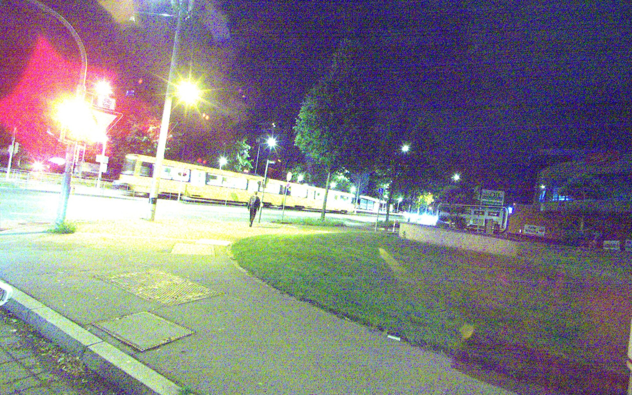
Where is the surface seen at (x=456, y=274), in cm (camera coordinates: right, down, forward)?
(248, 116, 578)

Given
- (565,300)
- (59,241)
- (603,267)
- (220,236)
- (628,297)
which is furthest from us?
(220,236)

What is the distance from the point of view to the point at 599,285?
5765 millimetres

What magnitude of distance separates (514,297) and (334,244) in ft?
12.9

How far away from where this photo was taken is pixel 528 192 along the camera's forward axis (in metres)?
56.5

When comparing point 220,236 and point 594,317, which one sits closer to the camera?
point 594,317

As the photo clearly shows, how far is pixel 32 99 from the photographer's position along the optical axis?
41.8 m

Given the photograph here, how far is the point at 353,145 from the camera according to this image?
22.8 metres

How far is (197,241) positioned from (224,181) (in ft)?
78.2

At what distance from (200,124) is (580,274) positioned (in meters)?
75.8

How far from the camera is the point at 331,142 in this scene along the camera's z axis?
22.8 meters

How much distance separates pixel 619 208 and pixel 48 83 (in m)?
74.3

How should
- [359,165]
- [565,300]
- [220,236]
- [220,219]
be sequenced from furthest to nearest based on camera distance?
1. [359,165]
2. [220,219]
3. [220,236]
4. [565,300]

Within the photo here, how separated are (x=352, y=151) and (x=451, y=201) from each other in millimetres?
9548

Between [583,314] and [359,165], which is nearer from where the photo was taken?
[583,314]

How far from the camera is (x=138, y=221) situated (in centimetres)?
1311

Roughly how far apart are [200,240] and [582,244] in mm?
12182

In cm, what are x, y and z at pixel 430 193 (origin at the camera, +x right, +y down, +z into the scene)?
(1541, -174, 4436)

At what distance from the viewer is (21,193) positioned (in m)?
17.6

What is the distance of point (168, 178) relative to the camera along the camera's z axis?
2885 cm

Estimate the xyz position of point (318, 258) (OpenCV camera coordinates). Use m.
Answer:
(0.03, 1.04, 6.73)

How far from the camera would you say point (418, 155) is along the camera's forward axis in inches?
1511
